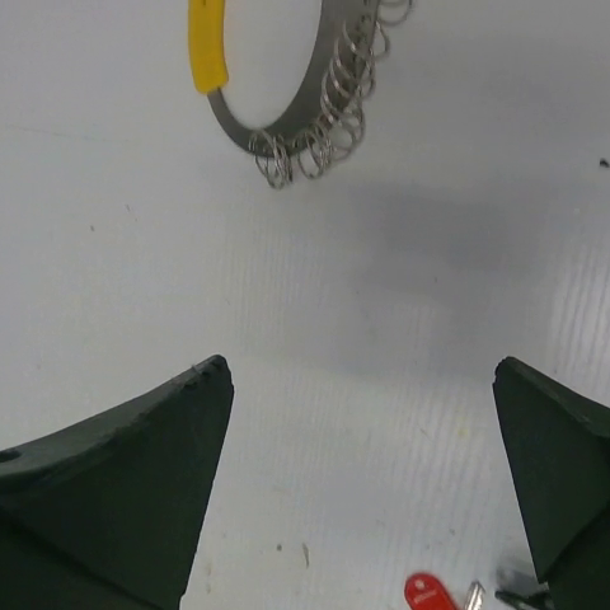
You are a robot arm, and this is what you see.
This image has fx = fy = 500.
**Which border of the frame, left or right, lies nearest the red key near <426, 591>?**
right

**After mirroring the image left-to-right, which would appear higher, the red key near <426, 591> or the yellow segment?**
the yellow segment

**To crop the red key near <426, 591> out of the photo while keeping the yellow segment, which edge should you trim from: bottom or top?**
bottom

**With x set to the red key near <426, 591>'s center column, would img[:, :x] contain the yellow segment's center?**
yes

